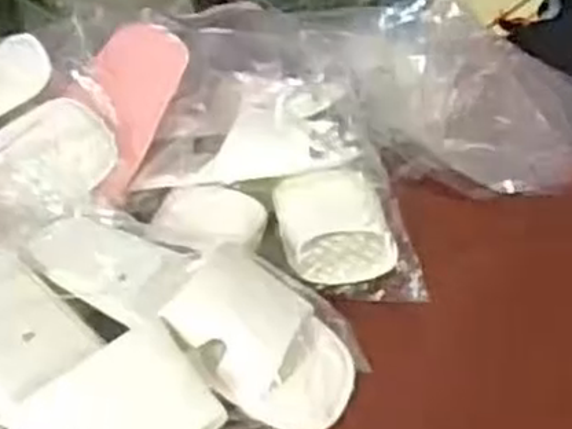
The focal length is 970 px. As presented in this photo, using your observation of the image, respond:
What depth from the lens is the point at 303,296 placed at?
759 mm

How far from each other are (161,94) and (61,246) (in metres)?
0.217

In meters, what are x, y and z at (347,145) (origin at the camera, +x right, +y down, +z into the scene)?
(0.056, -0.065, 0.889)

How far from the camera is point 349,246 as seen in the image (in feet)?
2.777

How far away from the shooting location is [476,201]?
2.944 ft

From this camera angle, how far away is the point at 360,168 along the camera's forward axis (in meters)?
0.873

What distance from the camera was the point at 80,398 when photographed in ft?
2.138

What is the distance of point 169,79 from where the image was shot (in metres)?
0.946

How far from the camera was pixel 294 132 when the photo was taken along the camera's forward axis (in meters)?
0.870

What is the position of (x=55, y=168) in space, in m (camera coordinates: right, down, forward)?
(-0.198, -0.040, 0.830)

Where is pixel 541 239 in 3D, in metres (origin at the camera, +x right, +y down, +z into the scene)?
(0.227, 0.021, 0.876)

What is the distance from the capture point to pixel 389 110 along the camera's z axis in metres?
0.924

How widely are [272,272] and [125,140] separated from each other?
22.5cm

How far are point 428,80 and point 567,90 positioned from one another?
0.563 feet

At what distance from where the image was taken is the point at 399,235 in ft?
2.841
